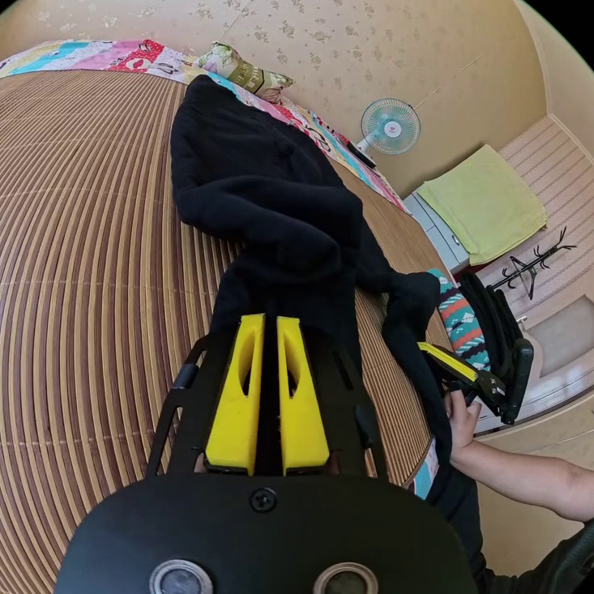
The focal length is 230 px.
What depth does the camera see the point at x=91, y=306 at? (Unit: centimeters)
11.5cm
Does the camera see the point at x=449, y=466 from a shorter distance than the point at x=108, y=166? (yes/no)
No
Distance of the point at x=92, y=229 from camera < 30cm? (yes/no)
Yes
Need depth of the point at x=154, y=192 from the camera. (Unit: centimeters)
20.0cm
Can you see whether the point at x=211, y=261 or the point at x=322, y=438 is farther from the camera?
The point at x=211, y=261
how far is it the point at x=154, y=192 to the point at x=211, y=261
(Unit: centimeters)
10.6cm
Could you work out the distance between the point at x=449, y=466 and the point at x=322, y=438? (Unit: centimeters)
40.7cm
